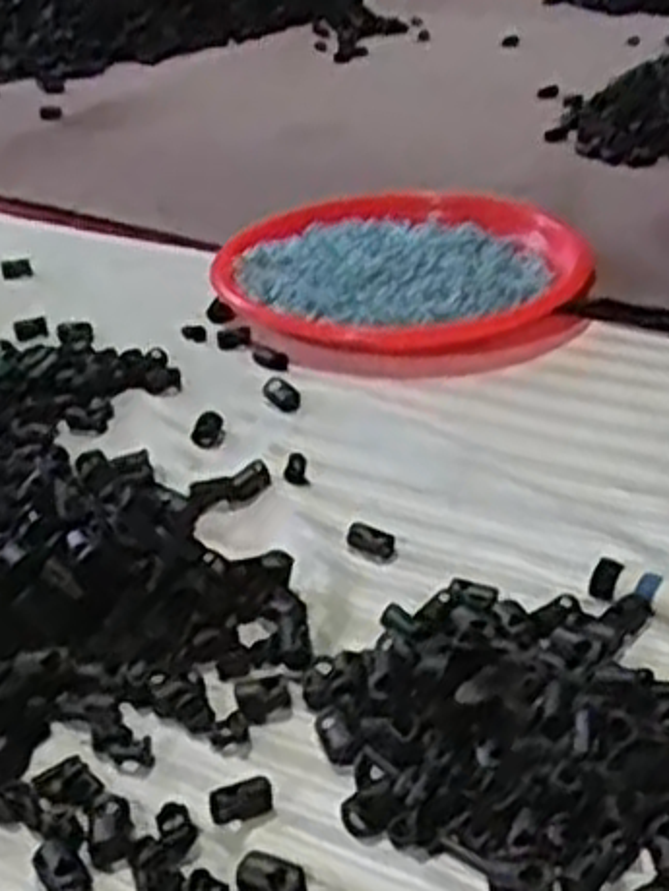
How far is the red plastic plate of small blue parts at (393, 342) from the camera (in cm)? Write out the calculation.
Edges: (209, 280), (593, 280)
True size ≈ 23.0 cm
Size in pixels = 593 − 209 = 384 px
Focal length ≈ 1250 px
Distance = focal length × true size ÷ size in pixels = 1250 × 23.0 ÷ 384 = 74.9 cm
